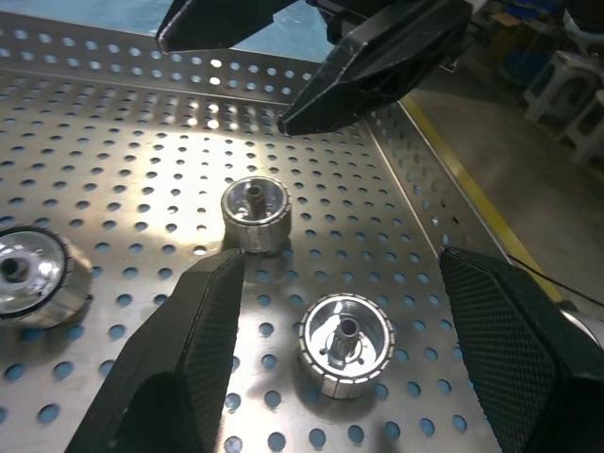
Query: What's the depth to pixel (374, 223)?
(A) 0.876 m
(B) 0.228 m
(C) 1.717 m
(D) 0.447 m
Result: (B)
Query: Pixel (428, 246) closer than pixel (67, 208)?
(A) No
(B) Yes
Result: (A)
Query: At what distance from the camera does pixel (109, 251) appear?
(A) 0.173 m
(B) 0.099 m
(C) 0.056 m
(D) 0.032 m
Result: (A)
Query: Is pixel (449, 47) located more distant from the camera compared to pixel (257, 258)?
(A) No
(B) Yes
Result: (A)
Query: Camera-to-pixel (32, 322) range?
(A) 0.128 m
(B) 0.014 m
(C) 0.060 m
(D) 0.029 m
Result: (A)
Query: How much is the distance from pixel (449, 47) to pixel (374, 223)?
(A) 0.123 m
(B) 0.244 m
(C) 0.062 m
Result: (A)
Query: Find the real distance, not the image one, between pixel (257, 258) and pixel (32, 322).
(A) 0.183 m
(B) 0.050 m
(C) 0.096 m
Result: (C)
